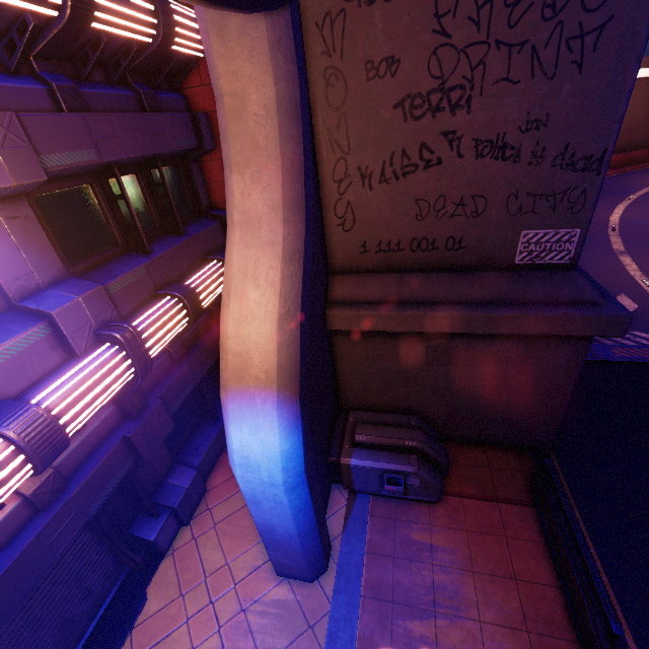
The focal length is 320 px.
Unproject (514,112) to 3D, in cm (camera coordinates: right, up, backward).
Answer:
(285, 318, -486)

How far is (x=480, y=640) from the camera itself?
5133mm

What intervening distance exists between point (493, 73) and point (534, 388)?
229 inches

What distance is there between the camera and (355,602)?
5.68 metres

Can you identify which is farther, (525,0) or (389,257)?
(389,257)

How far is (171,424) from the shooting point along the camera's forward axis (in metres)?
6.60

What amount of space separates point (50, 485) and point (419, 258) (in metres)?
7.01

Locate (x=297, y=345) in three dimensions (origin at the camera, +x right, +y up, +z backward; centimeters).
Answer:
(-35, -27, -424)

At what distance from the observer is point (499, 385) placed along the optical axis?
23.0ft

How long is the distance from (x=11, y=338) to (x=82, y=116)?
3.36 m

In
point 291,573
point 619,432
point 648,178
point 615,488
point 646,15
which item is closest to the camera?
point 646,15

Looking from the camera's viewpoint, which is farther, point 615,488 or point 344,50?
point 615,488

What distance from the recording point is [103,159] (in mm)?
5152

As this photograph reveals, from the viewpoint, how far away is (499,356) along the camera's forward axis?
6637 millimetres

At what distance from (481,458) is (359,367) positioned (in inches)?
144

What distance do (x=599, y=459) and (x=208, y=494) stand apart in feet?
30.4

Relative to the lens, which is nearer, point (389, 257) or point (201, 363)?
point (389, 257)

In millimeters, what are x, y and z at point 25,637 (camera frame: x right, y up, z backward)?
(-4343, -4549, -4719)

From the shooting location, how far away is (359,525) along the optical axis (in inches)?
266

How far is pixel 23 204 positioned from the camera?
445 centimetres

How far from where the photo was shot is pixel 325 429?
6.80m

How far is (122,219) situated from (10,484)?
14.7 feet

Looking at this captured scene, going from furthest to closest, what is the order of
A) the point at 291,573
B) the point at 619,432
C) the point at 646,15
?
1. the point at 619,432
2. the point at 291,573
3. the point at 646,15
